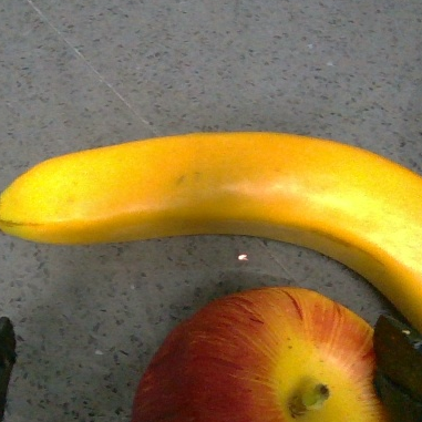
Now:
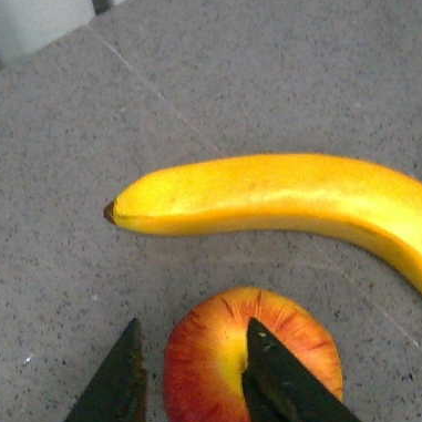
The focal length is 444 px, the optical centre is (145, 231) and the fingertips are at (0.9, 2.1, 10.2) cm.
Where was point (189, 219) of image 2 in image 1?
[97, 226]
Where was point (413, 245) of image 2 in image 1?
[402, 261]
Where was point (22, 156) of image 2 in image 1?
out of view
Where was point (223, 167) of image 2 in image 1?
[140, 154]
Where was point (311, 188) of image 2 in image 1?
[263, 183]
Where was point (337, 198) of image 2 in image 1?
[298, 196]
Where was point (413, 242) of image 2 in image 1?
[402, 257]
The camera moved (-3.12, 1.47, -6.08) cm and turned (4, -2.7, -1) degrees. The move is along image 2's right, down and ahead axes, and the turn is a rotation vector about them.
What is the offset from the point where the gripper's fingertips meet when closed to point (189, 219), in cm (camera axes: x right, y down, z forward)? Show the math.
Match in image 1: (97, 226)
Lens distortion: small
Without the rotation = (97, 226) rotated by (-4, 2.7, 1) degrees = (118, 256)
Shift in x = 118 - 189 = -71 px
Pixels from centre = 118 - 145 = -27 px
Depth = (focal length * move right - pixels from centre * move ahead) / shift = (444 * (-3.12) - (-27) * (-6.08)) / (-71) = (-1385.28 - 164.16) / (-71) = -1549.44 / (-71) = 21.8 cm
Right of the camera = (x - centre x) * depth / focal length = (189 - 145) * 21.8 / 444 = 2.2 cm
Down from the camera = (y - centre y) * depth / focal length = (219 - 231) * 21.8 / 444 = -0.6 cm
Offset = (right, down, depth) - fingertips = (2.2, -0.6, 21.8) - (0.9, 2.1, 10.2) = (1.3, -2.7, 11.6) cm
Between the fingers? no
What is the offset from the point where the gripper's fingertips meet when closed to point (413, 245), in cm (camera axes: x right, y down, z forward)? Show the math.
Match in image 1: (402, 261)
Lens distortion: small
Without the rotation = (402, 261) rotated by (-4, 2.7, 1) degrees = (432, 299)
Shift in y = 299 - 245 = 54 px
Pixels from centre = 299 - 231 = 68 px
Depth = (focal length * move down - pixels from centre * move ahead) / shift = (444 * 1.47 - 68 * (-6.08)) / 54 = (652.68 - (-413.44)) / 54 = 1066.12 / 54 = 19.7 cm
Right of the camera = (x - centre x) * depth / focal length = (413 - 145) * 19.7 / 444 = 11.9 cm
Down from the camera = (y - centre y) * depth / focal length = (245 - 231) * 19.7 / 444 = 0.6 cm
Offset = (right, down, depth) - fingertips = (11.9, 0.6, 19.7) - (0.9, 2.1, 10.2) = (11.0, -1.5, 9.5) cm
Between the fingers? no
